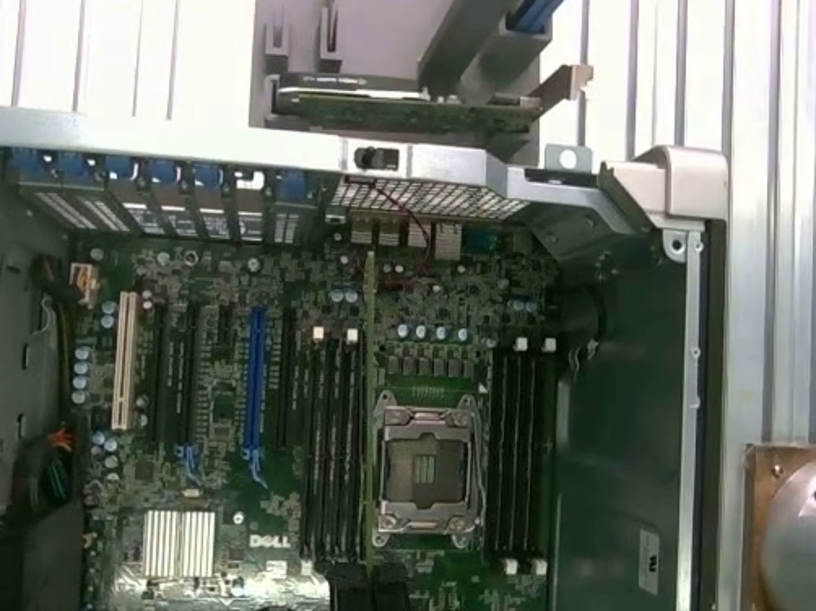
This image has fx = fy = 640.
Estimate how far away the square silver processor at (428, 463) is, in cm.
42.0
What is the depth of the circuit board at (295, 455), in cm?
42.0
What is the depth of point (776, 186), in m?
0.489
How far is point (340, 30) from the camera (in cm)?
44.3
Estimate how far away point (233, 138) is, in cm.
27.1
